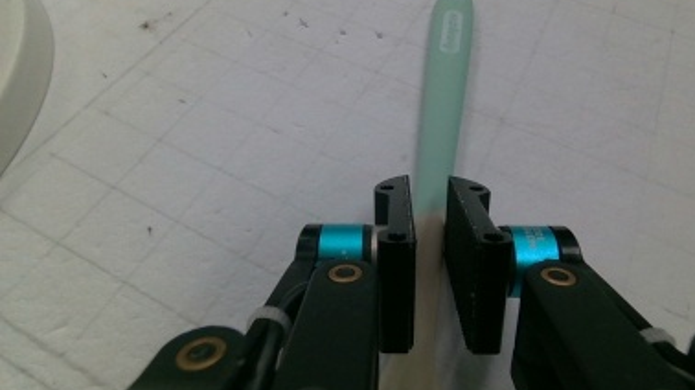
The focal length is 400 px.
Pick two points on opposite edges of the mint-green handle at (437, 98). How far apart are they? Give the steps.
True span: about 1.3 cm
Edge pixels: (423, 97), (462, 102)
Span in the image = sqrt((462 - 423)^2 + (102 - 97)^2) = 39 px
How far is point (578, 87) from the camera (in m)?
0.15
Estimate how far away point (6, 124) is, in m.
0.12
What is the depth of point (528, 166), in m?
0.13
